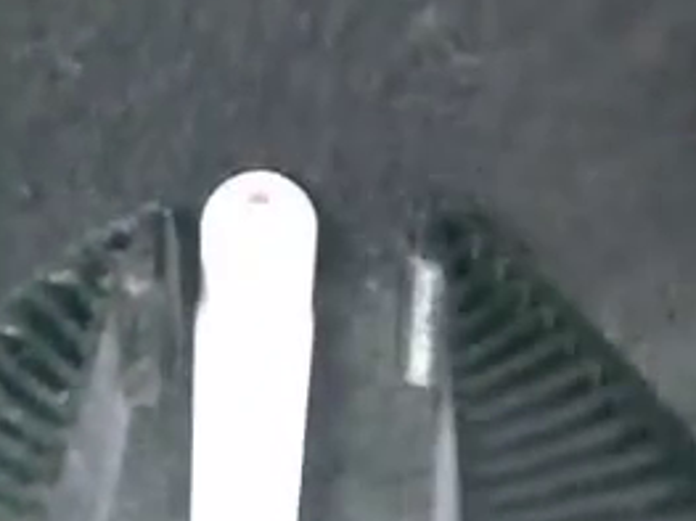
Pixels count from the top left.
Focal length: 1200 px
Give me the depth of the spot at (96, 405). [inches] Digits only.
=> 4.2
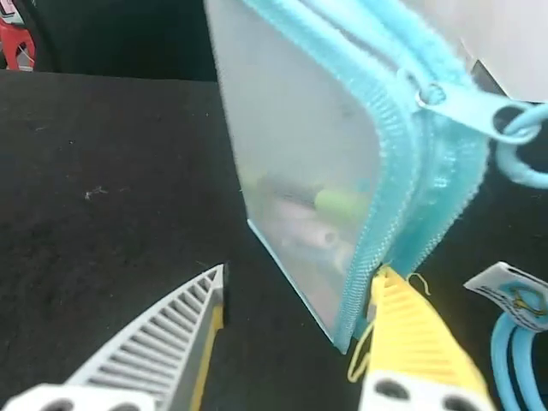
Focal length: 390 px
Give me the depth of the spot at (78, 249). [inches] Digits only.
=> 12.4
